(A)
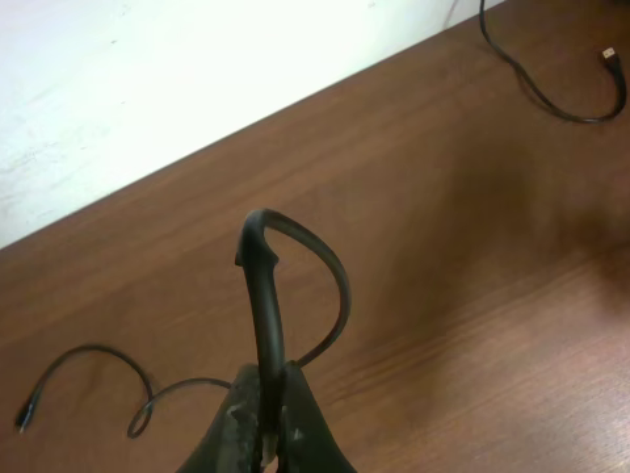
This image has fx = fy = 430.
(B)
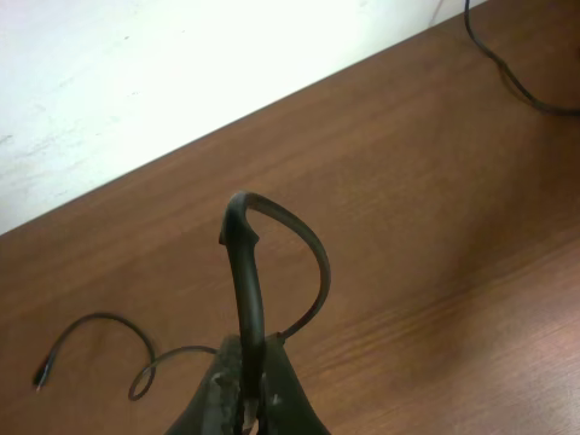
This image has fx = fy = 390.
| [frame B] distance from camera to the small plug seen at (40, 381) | 52 centimeters |
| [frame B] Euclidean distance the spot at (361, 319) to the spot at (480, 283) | 16 centimeters |
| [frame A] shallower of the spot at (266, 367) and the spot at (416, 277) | the spot at (266, 367) |
